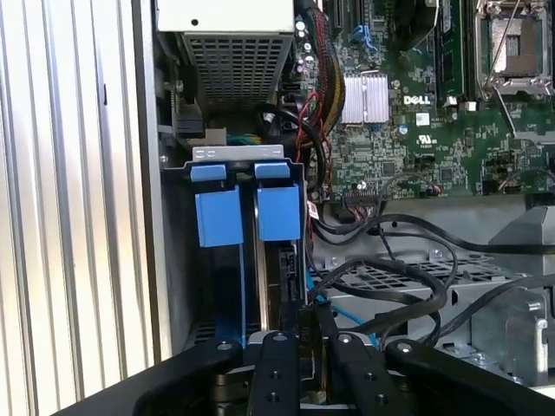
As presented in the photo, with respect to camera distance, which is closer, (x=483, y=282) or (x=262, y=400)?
(x=262, y=400)

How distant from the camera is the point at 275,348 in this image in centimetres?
10.3

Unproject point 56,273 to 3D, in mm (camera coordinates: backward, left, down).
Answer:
(-299, 194, 54)

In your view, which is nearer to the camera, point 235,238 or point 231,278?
point 235,238

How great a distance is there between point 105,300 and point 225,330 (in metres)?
0.139

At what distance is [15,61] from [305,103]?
254 mm

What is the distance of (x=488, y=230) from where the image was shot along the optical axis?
1.138 feet

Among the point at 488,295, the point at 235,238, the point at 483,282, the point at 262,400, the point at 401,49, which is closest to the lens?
the point at 262,400

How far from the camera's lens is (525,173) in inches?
13.32

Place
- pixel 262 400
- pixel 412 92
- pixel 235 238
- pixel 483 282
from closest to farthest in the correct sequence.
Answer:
pixel 262 400, pixel 235 238, pixel 483 282, pixel 412 92

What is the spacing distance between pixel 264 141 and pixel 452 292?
175 mm

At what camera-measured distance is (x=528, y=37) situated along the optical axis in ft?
1.093

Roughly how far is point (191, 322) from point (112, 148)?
0.173 meters

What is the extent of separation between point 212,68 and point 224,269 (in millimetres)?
173

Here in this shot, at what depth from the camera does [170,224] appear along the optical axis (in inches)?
6.57

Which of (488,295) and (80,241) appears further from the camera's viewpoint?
(80,241)

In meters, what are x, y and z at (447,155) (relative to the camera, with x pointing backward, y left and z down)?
(-0.328, -0.164, -0.055)

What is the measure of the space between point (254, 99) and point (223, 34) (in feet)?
0.346

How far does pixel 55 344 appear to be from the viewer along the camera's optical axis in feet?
0.983

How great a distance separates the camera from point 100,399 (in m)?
0.080

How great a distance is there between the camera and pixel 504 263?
283mm

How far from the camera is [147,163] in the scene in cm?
14.9

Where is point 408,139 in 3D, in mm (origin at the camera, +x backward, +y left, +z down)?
(-321, -124, -69)
